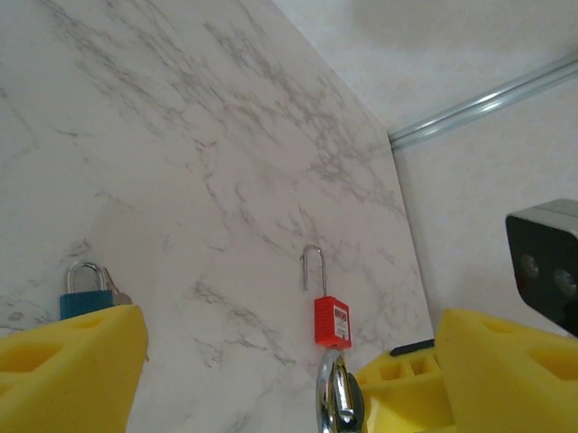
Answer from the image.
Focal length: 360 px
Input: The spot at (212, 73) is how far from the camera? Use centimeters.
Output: From the viewpoint of this photo, the spot at (212, 73) is 34.7 centimeters away.
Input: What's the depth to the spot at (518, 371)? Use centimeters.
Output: From where the picture was taken, the spot at (518, 371) is about 6.4 centimeters away.
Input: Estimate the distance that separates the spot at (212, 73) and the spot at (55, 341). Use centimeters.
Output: The actual distance between the spot at (212, 73) and the spot at (55, 341) is close to 32.2 centimeters.
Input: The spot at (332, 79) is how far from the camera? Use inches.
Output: Seen from the camera, the spot at (332, 79) lies at a depth of 25.1 inches.
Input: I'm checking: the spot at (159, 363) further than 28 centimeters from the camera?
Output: No.
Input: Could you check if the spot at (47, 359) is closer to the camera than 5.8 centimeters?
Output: No.
